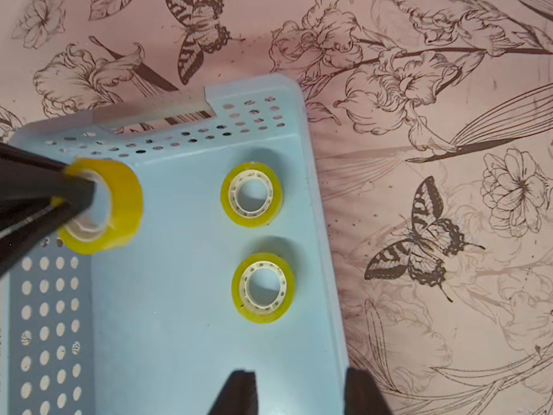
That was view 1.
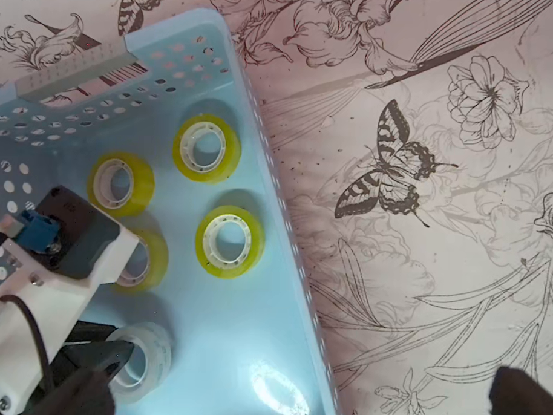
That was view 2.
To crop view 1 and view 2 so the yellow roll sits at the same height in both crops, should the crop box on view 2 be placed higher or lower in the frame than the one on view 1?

higher

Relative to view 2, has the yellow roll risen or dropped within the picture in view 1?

dropped

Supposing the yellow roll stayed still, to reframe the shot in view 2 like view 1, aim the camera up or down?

up

